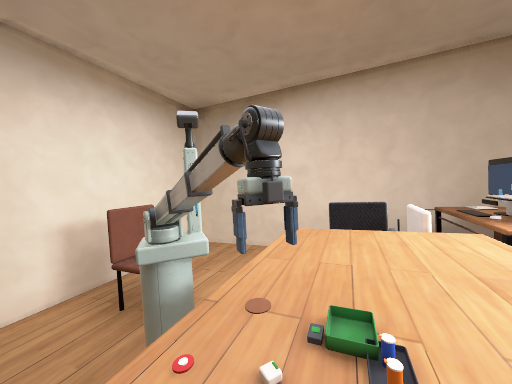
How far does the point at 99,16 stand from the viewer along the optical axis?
195.4 cm

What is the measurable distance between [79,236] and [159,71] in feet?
7.598

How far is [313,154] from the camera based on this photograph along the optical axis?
3.523 meters

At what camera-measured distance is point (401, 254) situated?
1065mm

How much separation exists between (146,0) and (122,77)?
152.2 cm

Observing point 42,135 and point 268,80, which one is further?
point 268,80

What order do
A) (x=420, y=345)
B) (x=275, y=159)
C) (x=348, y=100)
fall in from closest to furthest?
(x=275, y=159)
(x=420, y=345)
(x=348, y=100)

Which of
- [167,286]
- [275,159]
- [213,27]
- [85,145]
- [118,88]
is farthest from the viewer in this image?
[118,88]

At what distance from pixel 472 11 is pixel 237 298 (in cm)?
340.7

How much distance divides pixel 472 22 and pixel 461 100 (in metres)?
0.853

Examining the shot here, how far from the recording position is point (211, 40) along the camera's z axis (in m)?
2.357

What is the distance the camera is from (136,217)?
2.254 meters

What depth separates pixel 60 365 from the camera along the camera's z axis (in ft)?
4.731

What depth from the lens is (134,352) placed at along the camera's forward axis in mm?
1522

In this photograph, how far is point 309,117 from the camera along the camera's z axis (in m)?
3.515

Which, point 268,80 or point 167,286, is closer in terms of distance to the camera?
point 167,286

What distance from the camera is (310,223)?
3605 millimetres

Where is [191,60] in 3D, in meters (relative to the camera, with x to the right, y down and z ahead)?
(-0.815, -1.662, 2.708)

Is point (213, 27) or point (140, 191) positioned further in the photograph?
point (140, 191)

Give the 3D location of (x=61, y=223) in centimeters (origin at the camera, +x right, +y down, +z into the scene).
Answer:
(-210.1, 34.0, 231.4)

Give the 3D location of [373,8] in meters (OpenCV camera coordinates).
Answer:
(1.115, -1.741, 2.033)

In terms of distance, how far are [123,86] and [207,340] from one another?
3.553 m

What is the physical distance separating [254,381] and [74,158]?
117.71 inches
